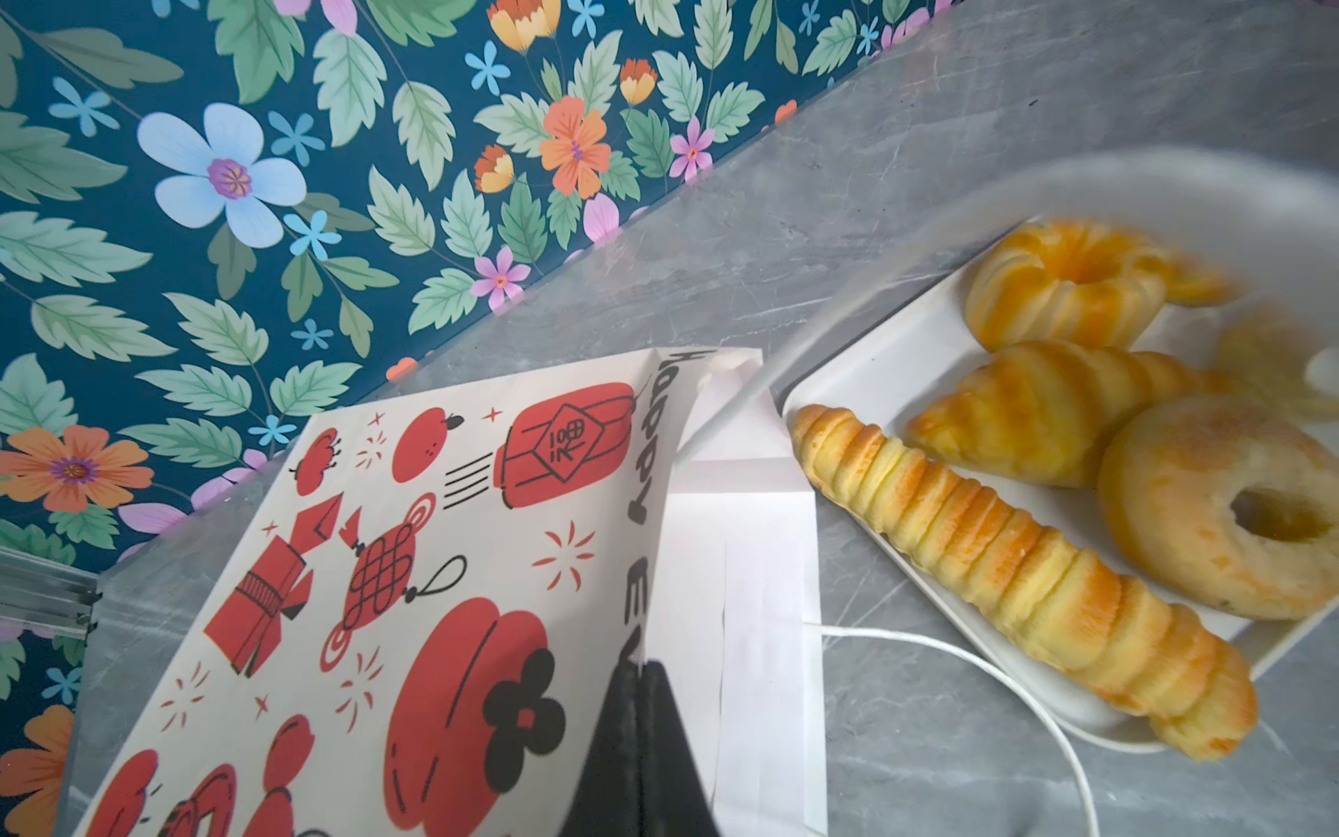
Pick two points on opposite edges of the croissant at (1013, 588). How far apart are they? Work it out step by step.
Actual span ~ 4.8 cm
Opposite edges: (992, 622), (1052, 528)
Apparent span = sqrt((1052 - 992)**2 + (622 - 528)**2) = 112 px
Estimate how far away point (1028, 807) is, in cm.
19.3
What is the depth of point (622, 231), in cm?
49.7
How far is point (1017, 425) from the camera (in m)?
0.232
